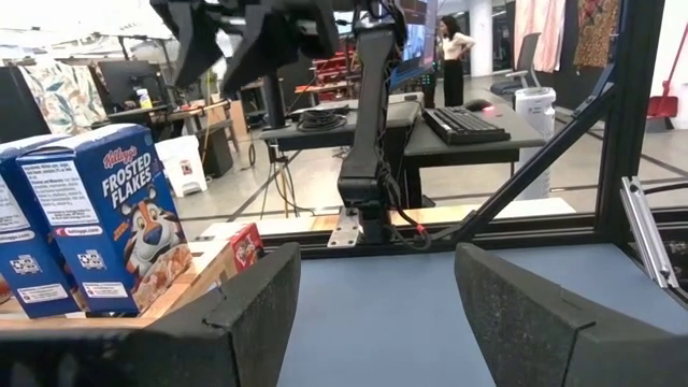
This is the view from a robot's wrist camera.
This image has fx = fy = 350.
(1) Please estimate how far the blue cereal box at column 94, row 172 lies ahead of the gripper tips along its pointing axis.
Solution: 119 millimeters
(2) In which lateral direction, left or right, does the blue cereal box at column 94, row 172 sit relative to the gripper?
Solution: Left
